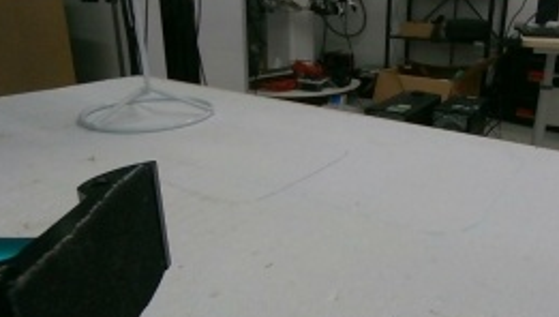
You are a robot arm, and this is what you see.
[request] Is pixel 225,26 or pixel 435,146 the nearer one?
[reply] pixel 435,146
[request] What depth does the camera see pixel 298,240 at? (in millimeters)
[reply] 261 mm
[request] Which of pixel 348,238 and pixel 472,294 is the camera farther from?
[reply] pixel 348,238
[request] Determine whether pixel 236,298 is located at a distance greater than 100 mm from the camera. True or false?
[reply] true
